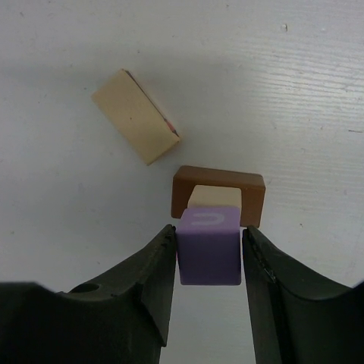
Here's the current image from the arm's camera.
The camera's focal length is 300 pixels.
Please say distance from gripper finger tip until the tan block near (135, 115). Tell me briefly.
The fingertips are 0.097 m from the tan block near (135, 115).

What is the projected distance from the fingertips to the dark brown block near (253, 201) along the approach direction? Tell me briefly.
0.037 m forward.

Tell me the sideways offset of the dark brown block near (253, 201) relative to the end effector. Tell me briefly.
0.028 m to the right.

